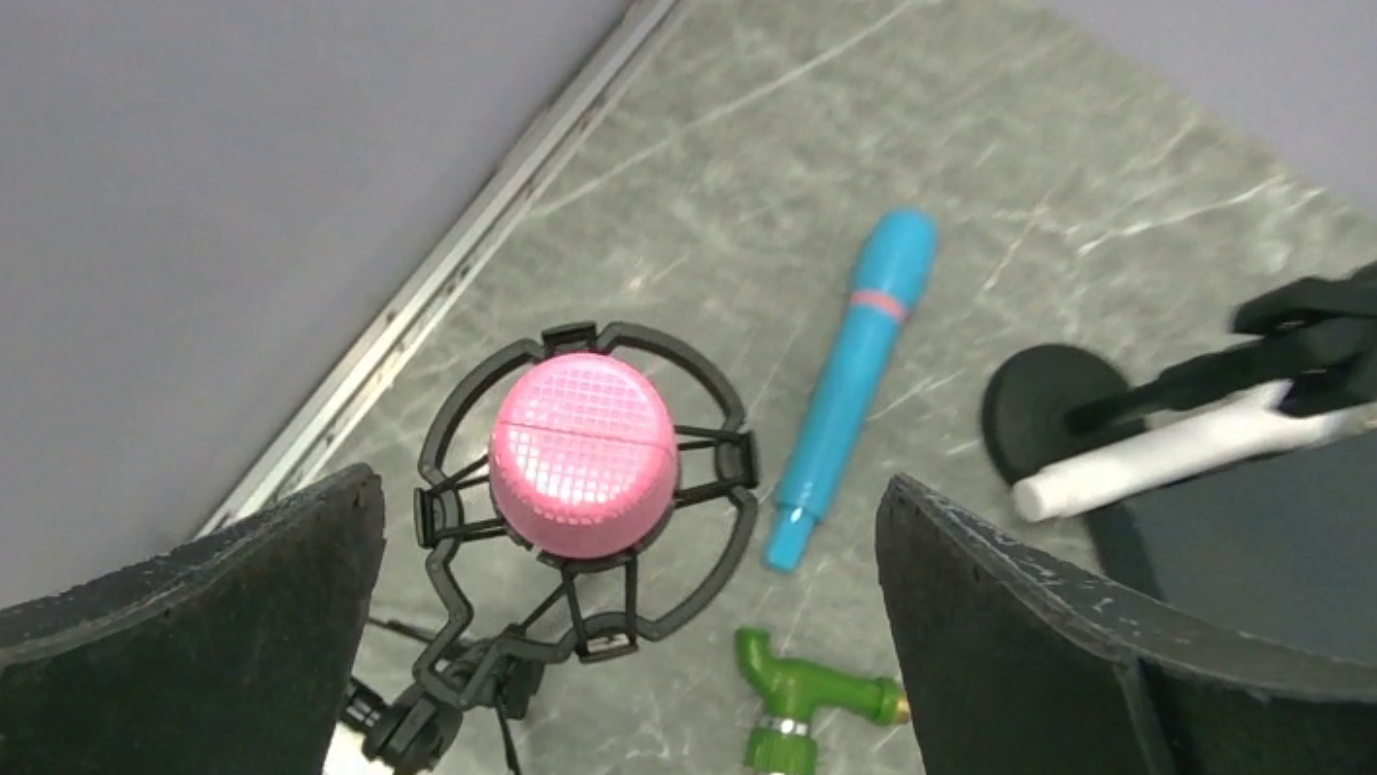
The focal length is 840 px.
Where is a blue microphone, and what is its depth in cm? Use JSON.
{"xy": [898, 253], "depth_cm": 52.1}
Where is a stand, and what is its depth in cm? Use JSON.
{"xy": [1337, 331], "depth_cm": 31.9}
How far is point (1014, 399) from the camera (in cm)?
53.2
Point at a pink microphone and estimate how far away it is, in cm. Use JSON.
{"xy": [583, 439], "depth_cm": 17.0}
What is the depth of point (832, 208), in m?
0.566
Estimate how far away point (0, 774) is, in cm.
6.3
